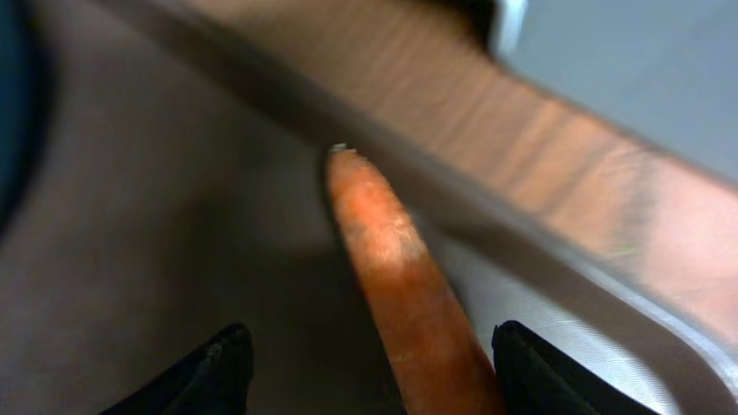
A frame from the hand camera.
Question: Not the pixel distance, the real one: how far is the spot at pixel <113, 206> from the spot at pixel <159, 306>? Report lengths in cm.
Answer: ~3.9 centimeters

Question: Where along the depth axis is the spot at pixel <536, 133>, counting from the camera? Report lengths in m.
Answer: ~0.119 meters

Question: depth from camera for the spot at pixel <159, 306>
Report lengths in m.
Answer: ~0.126 meters

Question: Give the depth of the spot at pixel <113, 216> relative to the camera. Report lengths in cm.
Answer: ~13.2 centimeters

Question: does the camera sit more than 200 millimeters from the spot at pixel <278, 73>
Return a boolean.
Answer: False

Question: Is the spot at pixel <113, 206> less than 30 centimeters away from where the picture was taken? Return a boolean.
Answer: True

